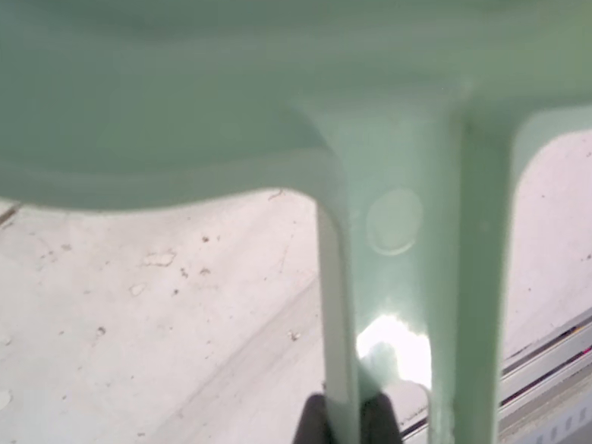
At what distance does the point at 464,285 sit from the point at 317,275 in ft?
0.263

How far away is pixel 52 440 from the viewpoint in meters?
0.162

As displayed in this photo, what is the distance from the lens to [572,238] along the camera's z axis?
7.79 inches

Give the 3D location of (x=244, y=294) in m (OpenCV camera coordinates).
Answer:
(-0.013, 0.018, 0.152)

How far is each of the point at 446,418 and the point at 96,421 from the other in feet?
0.355

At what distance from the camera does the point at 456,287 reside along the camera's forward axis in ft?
0.268

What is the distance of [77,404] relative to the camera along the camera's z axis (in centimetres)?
15.6

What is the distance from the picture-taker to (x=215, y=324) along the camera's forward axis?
0.512 ft

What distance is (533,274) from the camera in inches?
7.99

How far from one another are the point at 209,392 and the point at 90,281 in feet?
0.197

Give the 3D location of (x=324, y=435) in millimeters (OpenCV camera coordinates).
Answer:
(5, 30, 85)

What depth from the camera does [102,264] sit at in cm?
12.9

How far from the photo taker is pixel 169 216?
12.7 centimetres

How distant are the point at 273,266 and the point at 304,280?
0.50 inches

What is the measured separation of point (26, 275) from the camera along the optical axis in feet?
0.409

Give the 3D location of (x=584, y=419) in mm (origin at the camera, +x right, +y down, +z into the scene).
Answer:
(184, 115, 330)
